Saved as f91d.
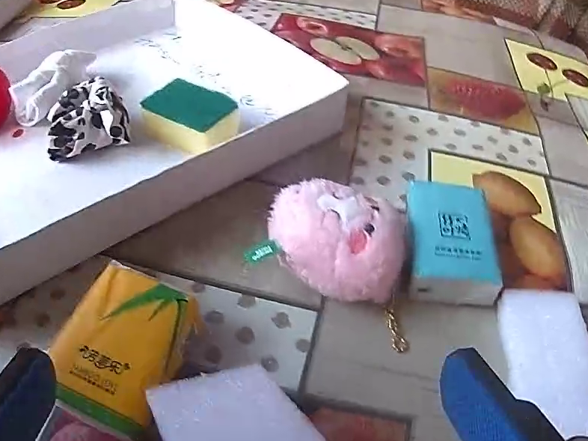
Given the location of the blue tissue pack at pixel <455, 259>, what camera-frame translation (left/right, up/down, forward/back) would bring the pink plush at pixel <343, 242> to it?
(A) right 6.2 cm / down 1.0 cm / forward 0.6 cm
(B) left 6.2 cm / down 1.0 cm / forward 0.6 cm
(A)
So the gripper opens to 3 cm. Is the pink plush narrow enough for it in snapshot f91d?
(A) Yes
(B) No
(B)
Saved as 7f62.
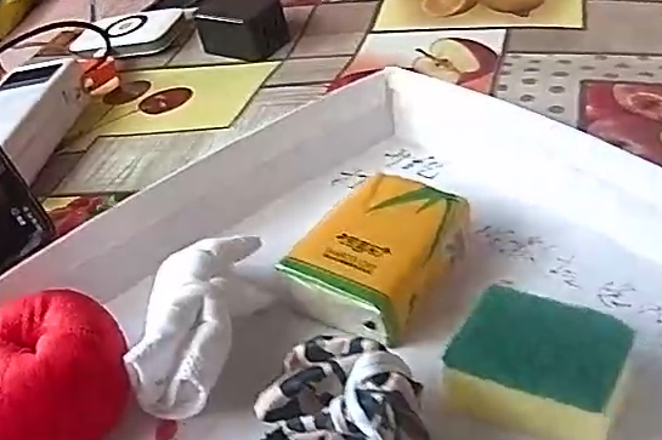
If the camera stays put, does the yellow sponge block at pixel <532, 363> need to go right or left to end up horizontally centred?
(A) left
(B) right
(A)
